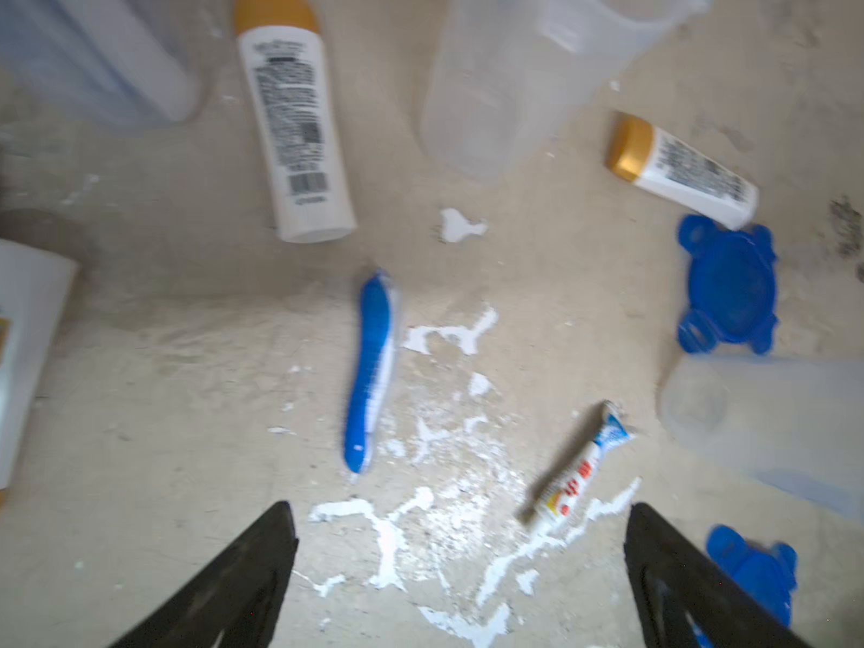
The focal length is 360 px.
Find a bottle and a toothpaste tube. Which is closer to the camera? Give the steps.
Bottle: at (277, 28), depth ≈ 18.7 cm
Toothpaste tube: at (555, 505), depth ≈ 23.3 cm
Depths: 18.7 < 23.3
Answer: bottle
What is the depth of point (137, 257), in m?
0.187
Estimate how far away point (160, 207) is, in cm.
19.0
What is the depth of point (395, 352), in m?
0.223
